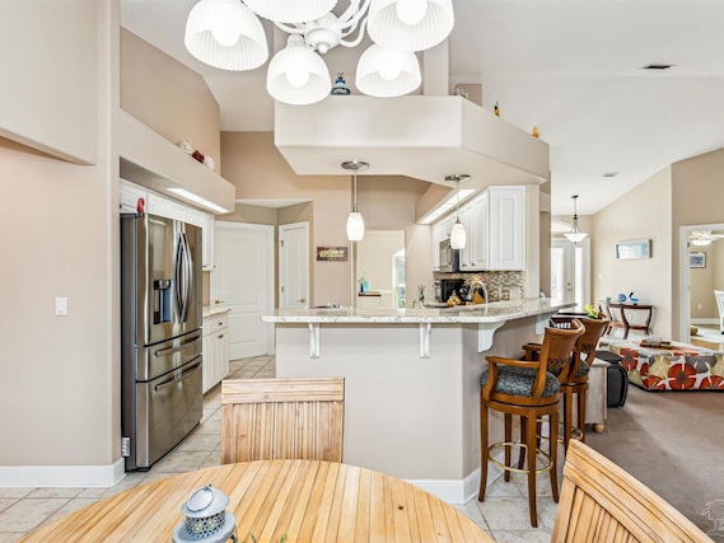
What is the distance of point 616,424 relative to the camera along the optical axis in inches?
140

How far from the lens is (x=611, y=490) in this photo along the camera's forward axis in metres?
0.83

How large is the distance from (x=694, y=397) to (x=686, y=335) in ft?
9.87

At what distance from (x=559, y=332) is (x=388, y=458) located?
4.12 ft

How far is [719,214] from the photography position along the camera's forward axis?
20.6 feet

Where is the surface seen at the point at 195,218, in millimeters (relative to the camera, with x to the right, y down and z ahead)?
(-1971, -632, 4809)

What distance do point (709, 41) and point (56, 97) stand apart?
463cm

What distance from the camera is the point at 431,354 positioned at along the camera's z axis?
247cm

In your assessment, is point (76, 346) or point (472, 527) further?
point (76, 346)

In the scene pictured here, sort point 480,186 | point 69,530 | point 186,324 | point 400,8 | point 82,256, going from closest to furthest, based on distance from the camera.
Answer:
point 69,530, point 400,8, point 82,256, point 186,324, point 480,186

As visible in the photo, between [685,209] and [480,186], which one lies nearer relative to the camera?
[480,186]

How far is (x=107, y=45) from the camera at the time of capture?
2645 millimetres

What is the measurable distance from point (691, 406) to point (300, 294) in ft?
16.0

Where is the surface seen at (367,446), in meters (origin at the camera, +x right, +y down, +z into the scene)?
(0.03, 1.08, 2.48)

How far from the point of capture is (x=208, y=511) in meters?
0.75

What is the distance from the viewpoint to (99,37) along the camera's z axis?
264 centimetres

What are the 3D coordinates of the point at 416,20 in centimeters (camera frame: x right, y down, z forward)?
(16, -73, 118)

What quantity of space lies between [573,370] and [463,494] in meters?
1.08

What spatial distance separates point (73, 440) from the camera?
2596mm

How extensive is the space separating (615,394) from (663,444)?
2.73 ft

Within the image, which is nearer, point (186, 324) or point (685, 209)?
point (186, 324)

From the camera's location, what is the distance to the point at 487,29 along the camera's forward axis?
2986 mm

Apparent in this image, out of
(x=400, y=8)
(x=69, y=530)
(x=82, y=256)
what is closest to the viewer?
(x=69, y=530)
